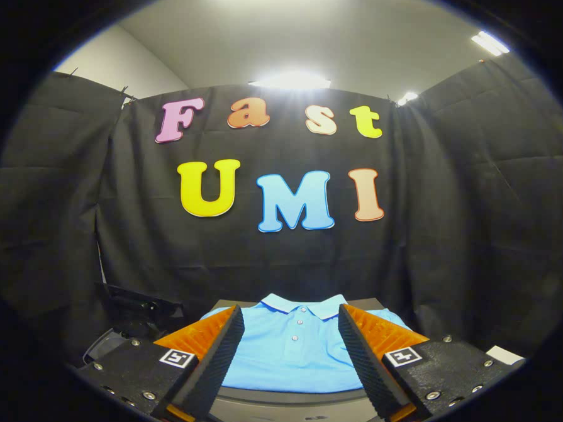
<question>Determine whether the spot at pixel [234, 274] or the spot at pixel [456, 291] is closer to the camera.</question>
<answer>spot at pixel [456, 291]</answer>
<question>how much further back is the spot at pixel [239, 109] compared to the spot at pixel [442, 138]
(Unit: inches) Just the number.</question>
<answer>12.8</answer>
<question>Am I right that the spot at pixel [211, 84] is closer to the camera than the spot at pixel [269, 288], or not? (yes/no)</question>
<answer>no</answer>
<question>In this picture, how far from the camera is the spot at pixel [145, 241], in inches? Just the number.</question>
<answer>33.5</answer>
<question>Give the 3D distance separating the spot at pixel [269, 288] and the spot at pixel [211, 84]. (Unit: inches) Just the number.</question>
<answer>118.7</answer>
